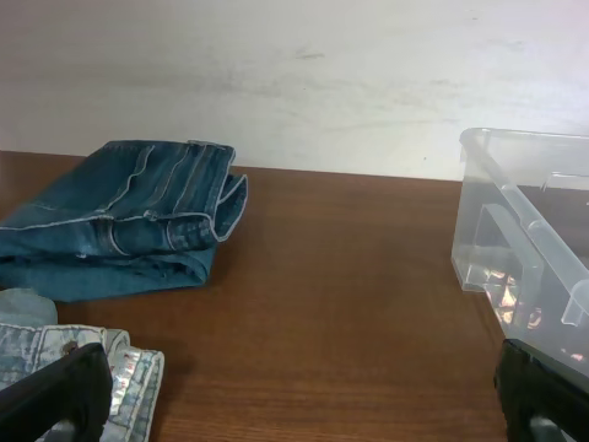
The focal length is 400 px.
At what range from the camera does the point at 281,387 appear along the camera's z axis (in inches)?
11.32

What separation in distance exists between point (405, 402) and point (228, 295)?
7.03 inches

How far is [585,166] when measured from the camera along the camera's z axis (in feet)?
1.300

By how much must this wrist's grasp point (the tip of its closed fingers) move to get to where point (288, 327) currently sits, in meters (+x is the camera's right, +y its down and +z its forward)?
(-0.007, 0.056, 0.243)

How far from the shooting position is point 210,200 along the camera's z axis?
0.402 m

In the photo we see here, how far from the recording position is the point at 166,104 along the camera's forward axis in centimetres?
60.0

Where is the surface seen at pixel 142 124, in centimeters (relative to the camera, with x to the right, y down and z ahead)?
(-23.3, -14.8, 61.9)

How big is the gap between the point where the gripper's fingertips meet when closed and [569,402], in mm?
54

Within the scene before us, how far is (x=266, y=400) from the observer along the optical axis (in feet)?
0.911

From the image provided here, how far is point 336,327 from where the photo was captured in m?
0.339

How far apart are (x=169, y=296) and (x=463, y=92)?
46.5 cm

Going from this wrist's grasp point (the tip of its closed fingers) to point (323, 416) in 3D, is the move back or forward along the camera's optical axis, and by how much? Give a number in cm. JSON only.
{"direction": "forward", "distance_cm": 17.3}

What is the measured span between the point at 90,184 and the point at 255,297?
23.7 centimetres

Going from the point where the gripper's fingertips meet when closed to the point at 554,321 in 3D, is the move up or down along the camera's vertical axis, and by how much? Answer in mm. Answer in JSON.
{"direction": "down", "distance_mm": 23}

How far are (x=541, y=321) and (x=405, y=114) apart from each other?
0.396m

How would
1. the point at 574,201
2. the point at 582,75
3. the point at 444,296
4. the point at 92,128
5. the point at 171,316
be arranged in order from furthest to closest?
1. the point at 92,128
2. the point at 582,75
3. the point at 574,201
4. the point at 444,296
5. the point at 171,316

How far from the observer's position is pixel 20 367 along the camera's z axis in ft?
0.852

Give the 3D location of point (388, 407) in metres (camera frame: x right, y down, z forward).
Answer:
(0.066, 0.130, 0.275)

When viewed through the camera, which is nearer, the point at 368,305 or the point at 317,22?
the point at 368,305

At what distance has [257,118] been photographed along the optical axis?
596 mm

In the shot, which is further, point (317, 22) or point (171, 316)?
point (317, 22)

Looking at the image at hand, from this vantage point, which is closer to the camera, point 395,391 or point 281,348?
point 395,391

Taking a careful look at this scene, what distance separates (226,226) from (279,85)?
10.62 inches

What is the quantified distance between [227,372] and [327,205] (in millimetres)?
285

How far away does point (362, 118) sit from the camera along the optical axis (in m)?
0.580

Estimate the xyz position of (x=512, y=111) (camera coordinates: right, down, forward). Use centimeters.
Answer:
(30.9, -15.6, 55.3)

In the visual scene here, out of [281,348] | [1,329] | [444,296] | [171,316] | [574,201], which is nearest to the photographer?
[1,329]
